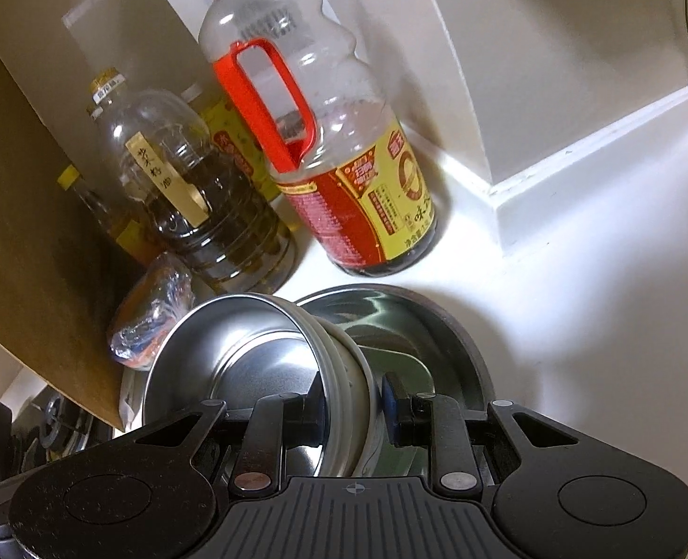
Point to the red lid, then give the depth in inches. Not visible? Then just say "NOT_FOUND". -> NOT_FOUND
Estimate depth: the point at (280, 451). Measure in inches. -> 2.6
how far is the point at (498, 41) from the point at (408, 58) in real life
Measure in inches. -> 3.3
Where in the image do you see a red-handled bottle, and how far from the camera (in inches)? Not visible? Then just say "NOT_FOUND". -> (328, 158), 9.1 in
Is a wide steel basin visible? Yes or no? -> Yes.
